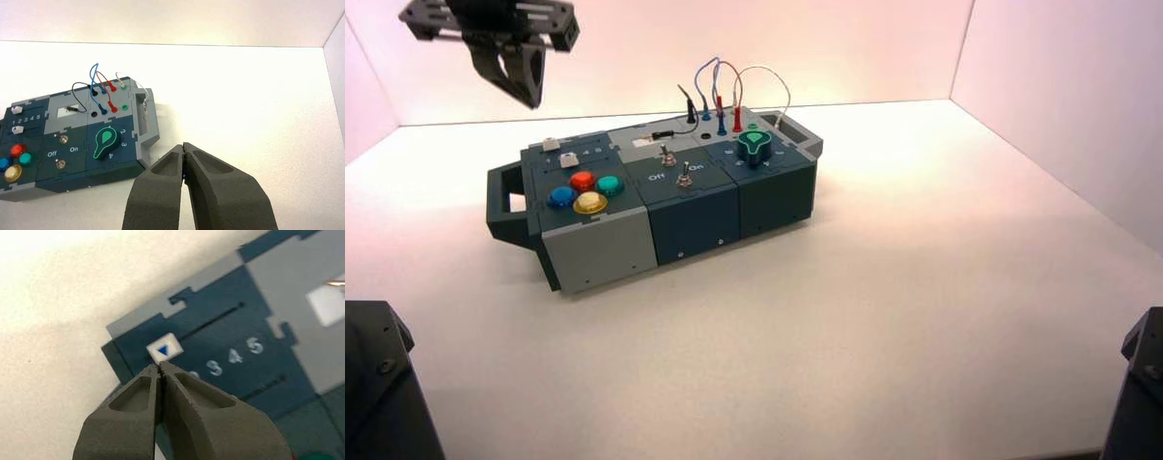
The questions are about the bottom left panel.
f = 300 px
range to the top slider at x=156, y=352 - 19.5 cm.
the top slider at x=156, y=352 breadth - 2.0 cm.
